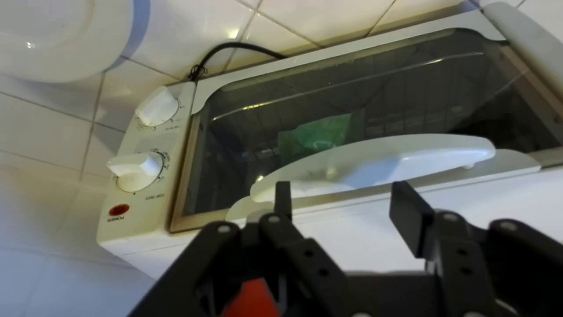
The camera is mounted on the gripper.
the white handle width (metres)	0.028
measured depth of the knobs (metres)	0.249
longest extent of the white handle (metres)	0.143
